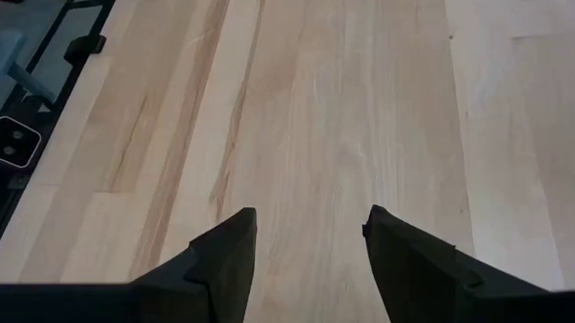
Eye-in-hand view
the surface at (67, 9) distance from lens:
2.039 meters
the surface at (113, 260) compared to the surface at (375, 225), nearer:
the surface at (375, 225)
Distance (the surface at (553, 82), the surface at (39, 259)):
0.463 meters
the surface at (502, 39) camera depth:
0.272 meters
the surface at (39, 259) camera range:
0.292 meters
camera-to-surface at (314, 318) distance:
0.214 meters
